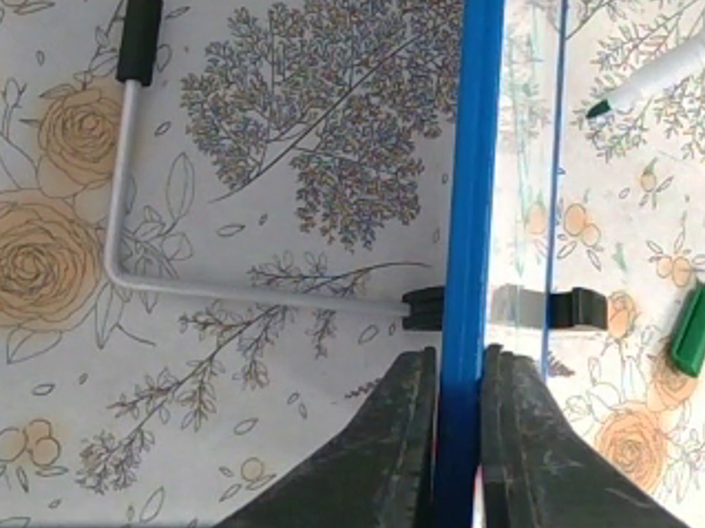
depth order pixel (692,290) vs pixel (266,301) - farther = Pixel (692,290)
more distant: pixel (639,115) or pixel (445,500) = Pixel (639,115)
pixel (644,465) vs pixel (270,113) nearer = Pixel (270,113)
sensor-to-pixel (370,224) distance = 33.0 centimeters
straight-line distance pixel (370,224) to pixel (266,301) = 4.6 centimeters
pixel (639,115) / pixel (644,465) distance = 14.5 centimeters
